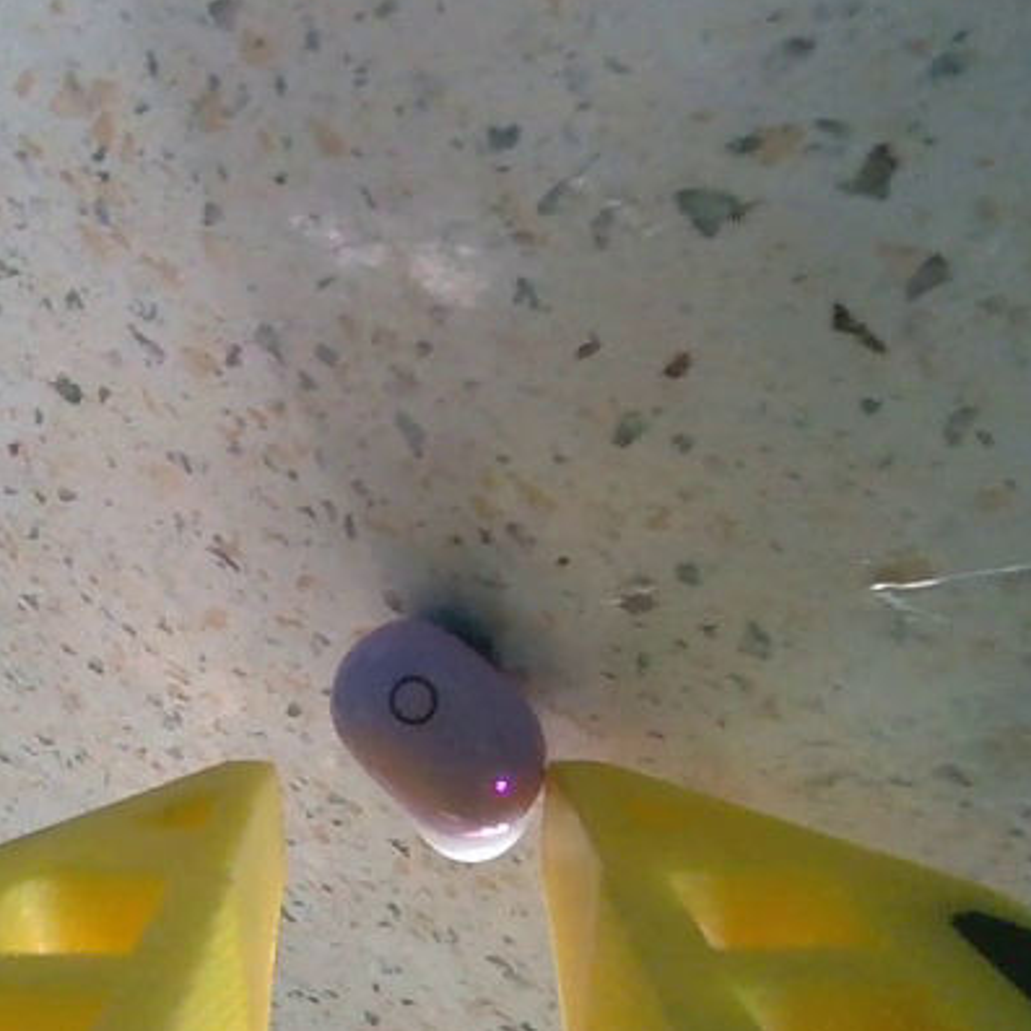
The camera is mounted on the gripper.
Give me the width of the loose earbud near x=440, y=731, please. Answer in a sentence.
To grasp the loose earbud near x=440, y=731, the gripper must open about 1.5 cm.
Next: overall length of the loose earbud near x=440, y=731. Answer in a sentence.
The overall length of the loose earbud near x=440, y=731 works out to 2.2 cm.
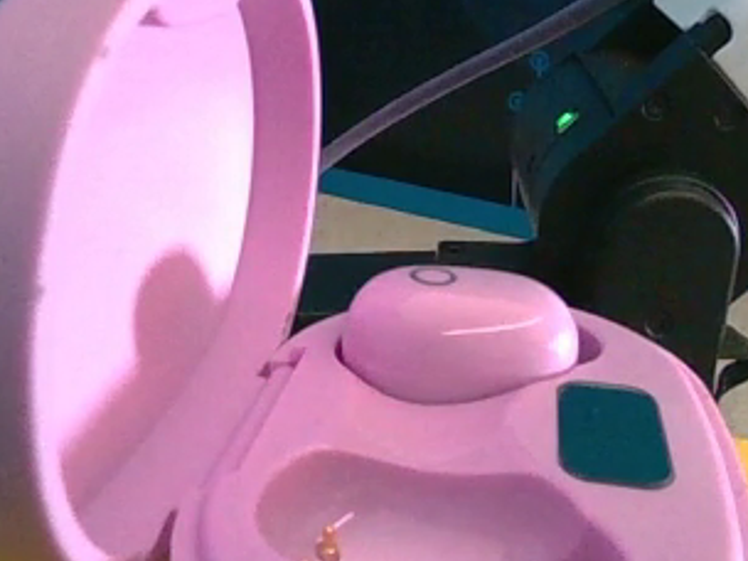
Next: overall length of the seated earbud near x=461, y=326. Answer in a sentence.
The overall length of the seated earbud near x=461, y=326 works out to 2.3 cm.
